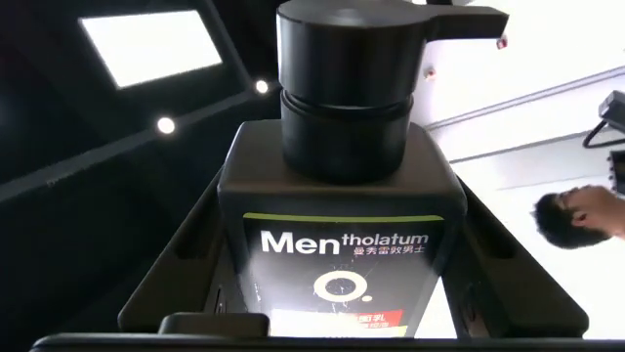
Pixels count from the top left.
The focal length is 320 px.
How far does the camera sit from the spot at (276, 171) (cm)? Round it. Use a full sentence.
The spot at (276, 171) lies at roughly 9 cm from the camera.
